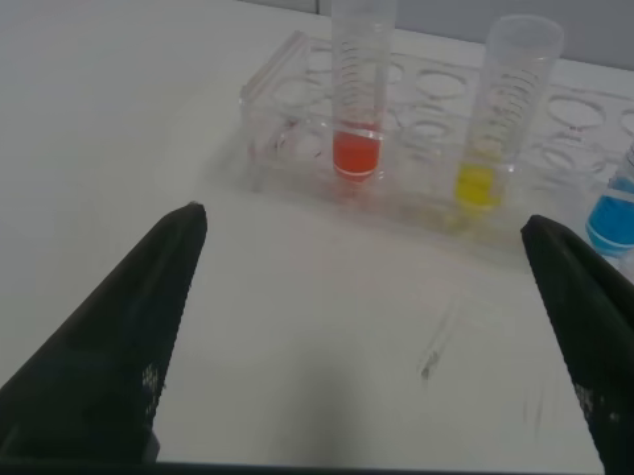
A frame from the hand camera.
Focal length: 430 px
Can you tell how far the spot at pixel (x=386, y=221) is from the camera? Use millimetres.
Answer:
Roughly 271 millimetres.
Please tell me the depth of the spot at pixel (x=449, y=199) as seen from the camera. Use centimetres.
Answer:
Roughly 27.5 centimetres.
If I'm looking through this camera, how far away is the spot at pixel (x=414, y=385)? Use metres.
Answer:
Roughly 0.206 metres.
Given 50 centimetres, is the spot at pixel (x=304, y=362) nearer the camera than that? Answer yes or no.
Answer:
Yes.
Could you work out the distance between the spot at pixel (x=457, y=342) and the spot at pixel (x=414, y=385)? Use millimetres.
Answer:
Roughly 34 millimetres.
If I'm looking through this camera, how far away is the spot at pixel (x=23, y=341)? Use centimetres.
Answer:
Roughly 22.8 centimetres.
